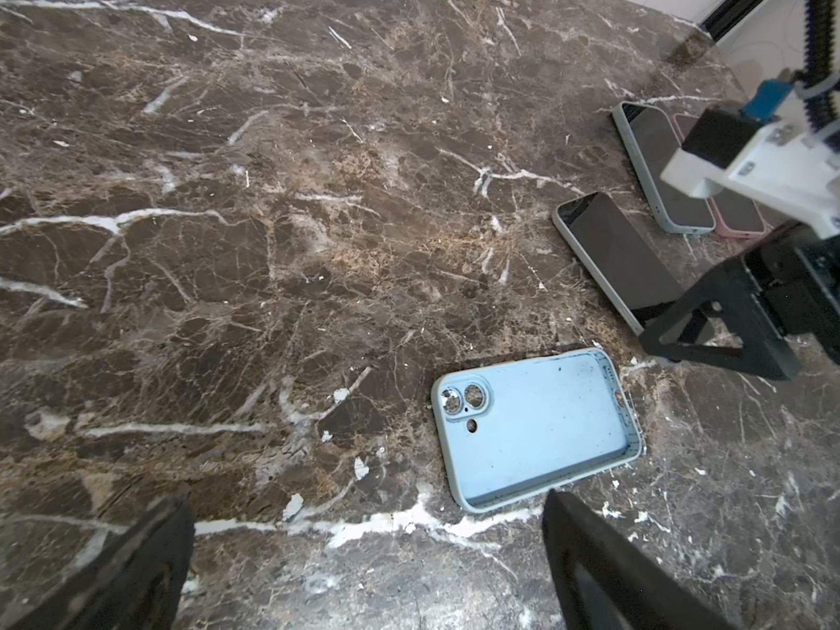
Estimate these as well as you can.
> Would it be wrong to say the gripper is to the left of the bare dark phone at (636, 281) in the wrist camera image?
no
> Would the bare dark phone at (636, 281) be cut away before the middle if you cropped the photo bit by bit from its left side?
no
